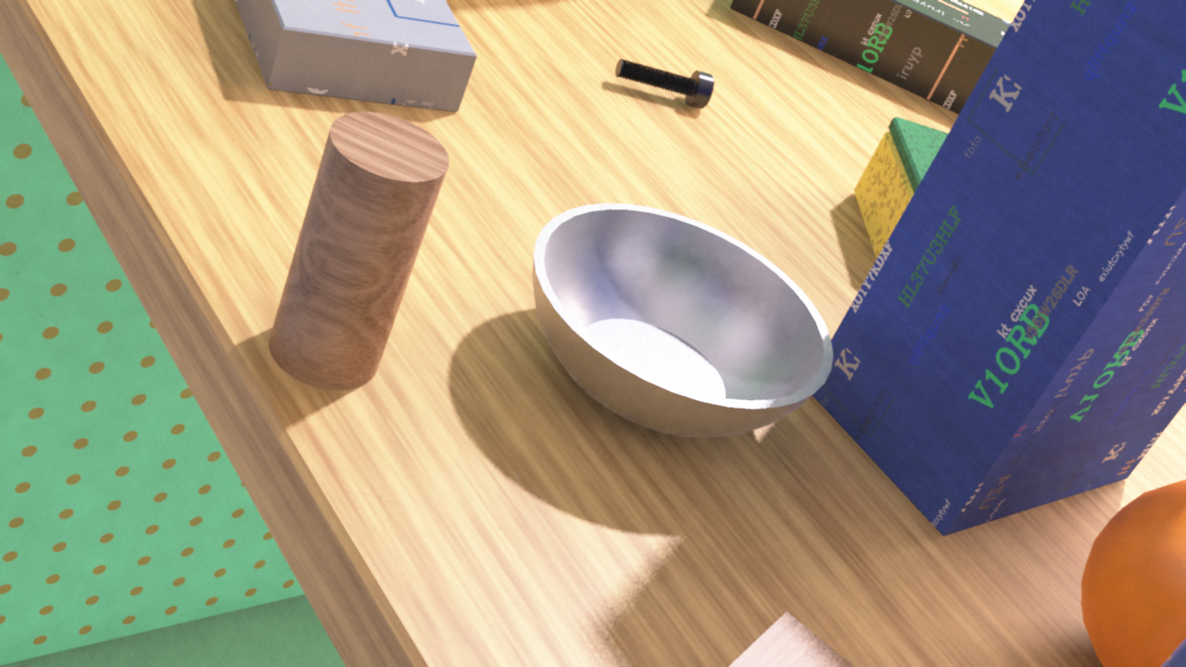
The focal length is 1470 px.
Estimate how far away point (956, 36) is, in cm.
70.4
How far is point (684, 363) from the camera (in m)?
0.46
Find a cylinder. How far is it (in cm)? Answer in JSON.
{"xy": [357, 249], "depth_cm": 37.3}
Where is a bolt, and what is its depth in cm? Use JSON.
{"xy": [670, 81], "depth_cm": 61.2}
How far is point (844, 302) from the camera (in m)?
0.54
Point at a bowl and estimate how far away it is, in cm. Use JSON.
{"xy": [675, 321], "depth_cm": 47.5}
